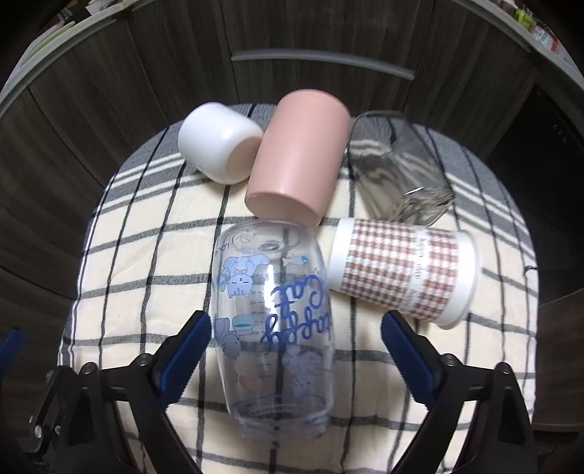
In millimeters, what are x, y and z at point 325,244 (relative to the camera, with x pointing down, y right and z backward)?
(-5, 24, -184)

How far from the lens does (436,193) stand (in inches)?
5.17

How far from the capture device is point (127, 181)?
220mm

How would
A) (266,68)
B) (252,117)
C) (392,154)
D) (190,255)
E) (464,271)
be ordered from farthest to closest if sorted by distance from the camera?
1. (266,68)
2. (252,117)
3. (190,255)
4. (392,154)
5. (464,271)

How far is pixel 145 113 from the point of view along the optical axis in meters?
0.64

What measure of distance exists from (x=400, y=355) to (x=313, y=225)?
0.11 metres

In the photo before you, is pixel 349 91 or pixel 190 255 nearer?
pixel 190 255

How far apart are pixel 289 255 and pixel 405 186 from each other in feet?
0.30

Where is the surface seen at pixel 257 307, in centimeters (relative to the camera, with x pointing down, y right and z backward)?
(2.5, -1.7, -9.8)

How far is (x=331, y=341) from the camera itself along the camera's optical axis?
11.1 centimetres

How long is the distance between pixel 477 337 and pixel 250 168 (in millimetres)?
265

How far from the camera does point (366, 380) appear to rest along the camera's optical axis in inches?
5.62

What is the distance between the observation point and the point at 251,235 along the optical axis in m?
0.11

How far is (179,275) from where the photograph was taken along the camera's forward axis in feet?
0.57

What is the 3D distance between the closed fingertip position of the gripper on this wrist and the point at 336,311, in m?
0.05

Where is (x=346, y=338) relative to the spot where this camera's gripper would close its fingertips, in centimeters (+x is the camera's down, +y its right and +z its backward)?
(2.9, 3.6, -2.7)

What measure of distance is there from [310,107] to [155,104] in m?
0.94

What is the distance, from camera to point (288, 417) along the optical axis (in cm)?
8.4

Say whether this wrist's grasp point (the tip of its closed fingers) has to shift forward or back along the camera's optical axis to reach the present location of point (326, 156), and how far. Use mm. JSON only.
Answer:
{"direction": "forward", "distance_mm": 24}

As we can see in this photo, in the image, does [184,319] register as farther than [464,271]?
Yes

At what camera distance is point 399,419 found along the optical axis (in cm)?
12.7

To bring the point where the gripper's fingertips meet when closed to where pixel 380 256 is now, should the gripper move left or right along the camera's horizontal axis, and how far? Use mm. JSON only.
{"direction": "right", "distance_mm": 47}

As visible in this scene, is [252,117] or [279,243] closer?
[279,243]

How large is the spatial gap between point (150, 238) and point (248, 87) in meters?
0.72

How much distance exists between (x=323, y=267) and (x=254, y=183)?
0.244 ft

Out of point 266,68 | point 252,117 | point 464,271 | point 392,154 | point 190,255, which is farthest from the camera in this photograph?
point 266,68

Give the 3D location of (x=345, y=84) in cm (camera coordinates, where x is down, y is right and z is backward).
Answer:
(-54.0, 16.0, -57.2)
